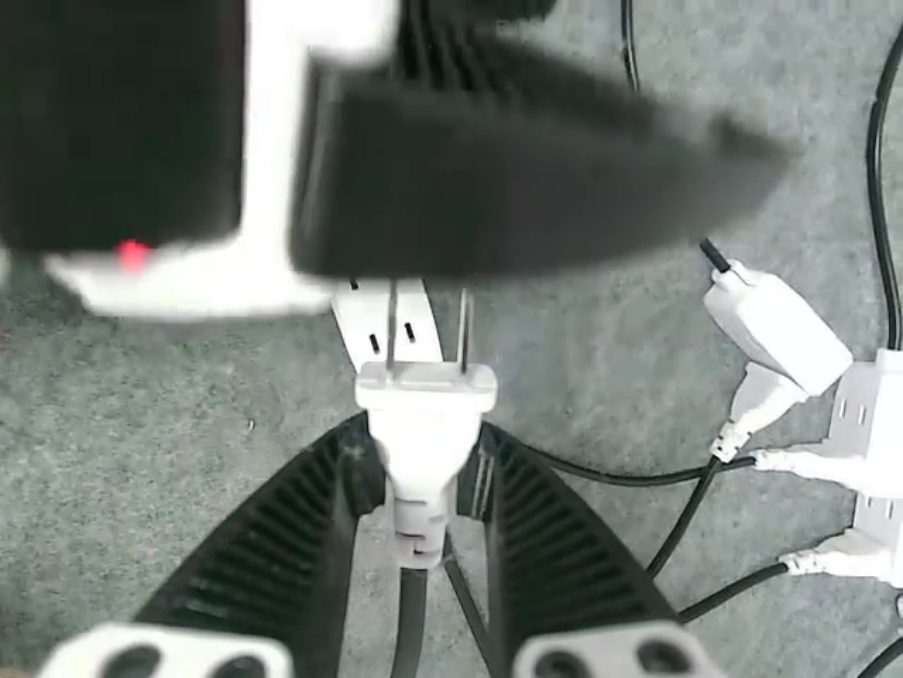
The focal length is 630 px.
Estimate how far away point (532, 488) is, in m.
0.110
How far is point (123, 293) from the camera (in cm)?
7.6
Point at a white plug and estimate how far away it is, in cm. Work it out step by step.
Position in the image: (425, 408)
Edges: (426, 363), (426, 568)
Size in pixels = 568 − 363 = 205 px
True size ≈ 4.1 cm
Distance from the camera = focal length × true size ÷ size in pixels = 630 × 4.1 ÷ 205 = 12.6 cm
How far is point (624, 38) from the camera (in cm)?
21.8
